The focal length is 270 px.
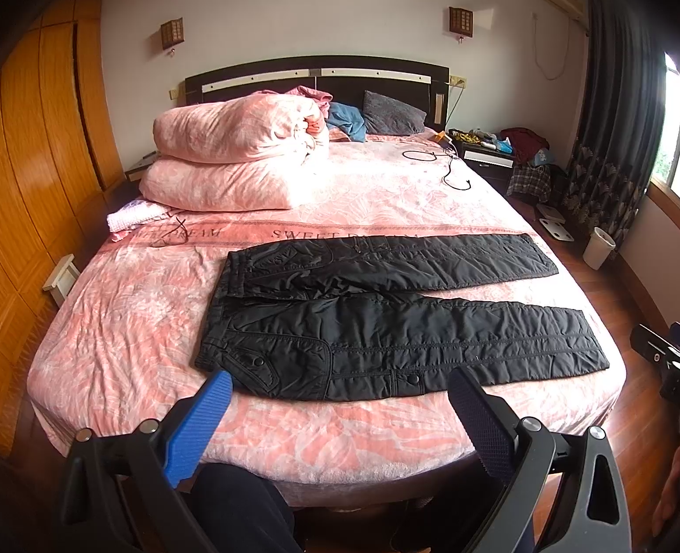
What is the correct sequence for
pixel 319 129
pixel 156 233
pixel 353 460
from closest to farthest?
pixel 353 460
pixel 156 233
pixel 319 129

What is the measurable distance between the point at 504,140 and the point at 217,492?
239.6 centimetres

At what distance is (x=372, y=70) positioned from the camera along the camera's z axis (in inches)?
58.53

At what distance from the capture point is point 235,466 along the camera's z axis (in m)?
0.320

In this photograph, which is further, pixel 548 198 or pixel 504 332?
pixel 548 198

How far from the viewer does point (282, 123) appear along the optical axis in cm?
71.0

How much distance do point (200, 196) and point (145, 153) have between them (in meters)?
1.765

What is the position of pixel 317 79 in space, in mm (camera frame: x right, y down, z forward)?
(-155, -1379, 1510)

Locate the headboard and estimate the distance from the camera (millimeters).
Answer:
(318, 75), 1496 millimeters

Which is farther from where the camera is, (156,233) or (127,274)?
(156,233)

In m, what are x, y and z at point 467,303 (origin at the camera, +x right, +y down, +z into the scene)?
(0.281, 0.056, 0.546)

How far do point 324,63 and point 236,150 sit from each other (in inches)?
52.11

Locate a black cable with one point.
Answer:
(449, 169)

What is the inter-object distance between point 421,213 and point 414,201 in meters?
0.088

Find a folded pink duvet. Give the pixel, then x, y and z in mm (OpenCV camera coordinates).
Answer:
[234,159], at (-335, -379, 760)

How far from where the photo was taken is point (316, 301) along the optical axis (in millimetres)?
529

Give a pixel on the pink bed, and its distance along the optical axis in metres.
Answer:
(120, 326), 0.480 metres

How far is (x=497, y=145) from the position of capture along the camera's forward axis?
1.606m

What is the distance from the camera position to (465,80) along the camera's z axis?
1.521 m

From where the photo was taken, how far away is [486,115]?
1.696 m

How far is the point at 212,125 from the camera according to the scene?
2.344 feet
